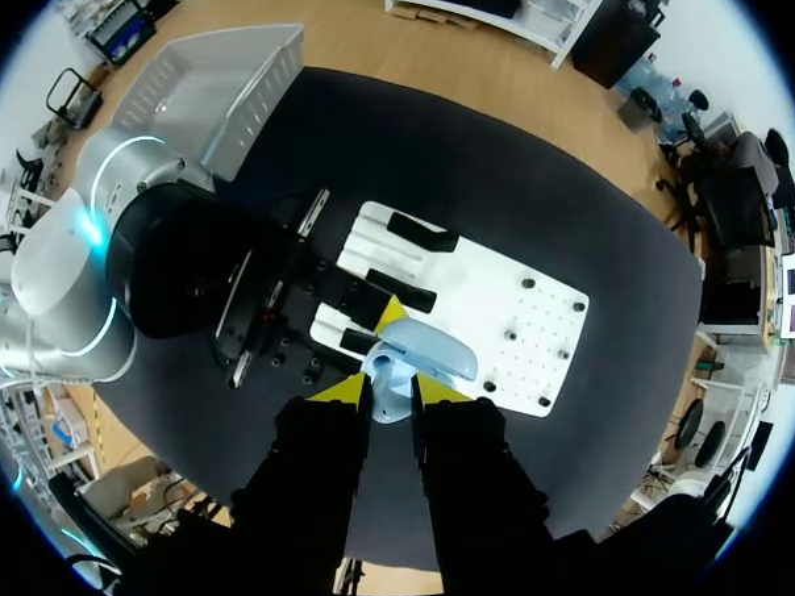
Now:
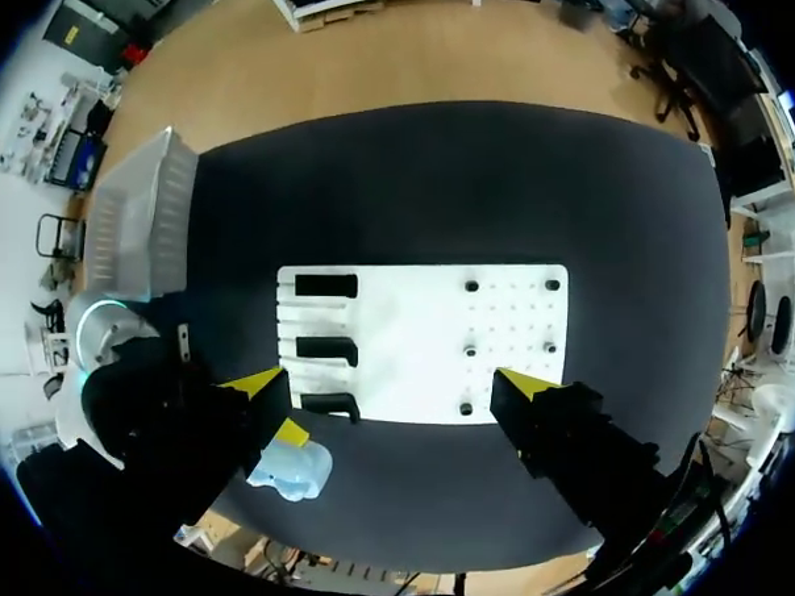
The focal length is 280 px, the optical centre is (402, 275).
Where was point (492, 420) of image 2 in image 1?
[503, 404]
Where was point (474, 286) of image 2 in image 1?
[530, 284]
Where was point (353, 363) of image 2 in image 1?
[425, 310]
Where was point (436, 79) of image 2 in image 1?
[491, 111]
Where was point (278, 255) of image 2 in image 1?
[364, 190]
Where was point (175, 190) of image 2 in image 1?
[275, 82]
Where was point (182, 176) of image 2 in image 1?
[285, 75]
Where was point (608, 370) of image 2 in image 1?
[592, 392]
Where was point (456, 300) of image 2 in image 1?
[511, 290]
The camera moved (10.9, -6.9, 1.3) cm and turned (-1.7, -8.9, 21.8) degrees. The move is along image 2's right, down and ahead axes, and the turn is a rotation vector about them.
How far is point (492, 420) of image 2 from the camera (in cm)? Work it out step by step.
In image 1: (503, 404)
Lens distortion: too large to triangulate
Depth by eye ~ 24.3 cm
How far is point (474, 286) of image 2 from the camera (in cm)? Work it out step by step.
In image 1: (530, 284)
Lens distortion: too large to triangulate
Depth by eye ~ 24.4 cm
